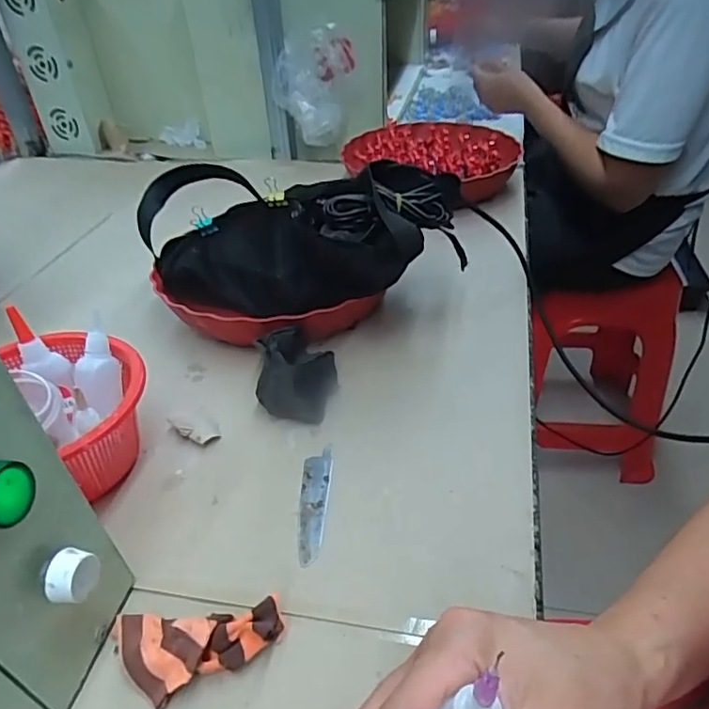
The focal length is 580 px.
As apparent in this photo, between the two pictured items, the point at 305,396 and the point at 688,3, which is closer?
the point at 305,396

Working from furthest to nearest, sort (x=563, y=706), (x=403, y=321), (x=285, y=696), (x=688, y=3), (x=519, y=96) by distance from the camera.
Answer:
(x=519, y=96)
(x=688, y=3)
(x=403, y=321)
(x=285, y=696)
(x=563, y=706)

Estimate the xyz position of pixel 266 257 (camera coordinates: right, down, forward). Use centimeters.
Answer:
(-8.1, -8.8, 54.4)

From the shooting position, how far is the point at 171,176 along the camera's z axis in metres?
0.621

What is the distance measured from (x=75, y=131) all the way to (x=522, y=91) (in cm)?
72.9

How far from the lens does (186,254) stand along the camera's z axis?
58.8 cm

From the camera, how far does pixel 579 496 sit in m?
1.267

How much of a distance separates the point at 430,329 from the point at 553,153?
1.994ft

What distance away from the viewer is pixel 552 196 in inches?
40.78

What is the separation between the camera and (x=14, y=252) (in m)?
0.975

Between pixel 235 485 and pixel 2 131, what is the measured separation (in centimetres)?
92.9

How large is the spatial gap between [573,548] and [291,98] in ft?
3.455

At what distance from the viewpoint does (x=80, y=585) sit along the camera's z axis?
27.4cm

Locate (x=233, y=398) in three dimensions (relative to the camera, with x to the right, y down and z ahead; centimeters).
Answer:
(-10.2, 3.9, 48.7)

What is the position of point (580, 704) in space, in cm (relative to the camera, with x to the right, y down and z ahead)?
(7.7, 12.0, 18.6)

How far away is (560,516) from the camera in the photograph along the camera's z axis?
126.1 cm

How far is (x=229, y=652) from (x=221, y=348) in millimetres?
297

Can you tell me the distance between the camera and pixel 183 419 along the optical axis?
1.512ft

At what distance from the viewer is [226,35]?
89.6 cm

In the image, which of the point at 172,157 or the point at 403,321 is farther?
the point at 172,157

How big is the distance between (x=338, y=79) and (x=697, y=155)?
52.6cm

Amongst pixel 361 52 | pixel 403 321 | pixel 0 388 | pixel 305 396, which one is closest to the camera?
pixel 0 388

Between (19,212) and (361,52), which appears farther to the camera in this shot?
(19,212)
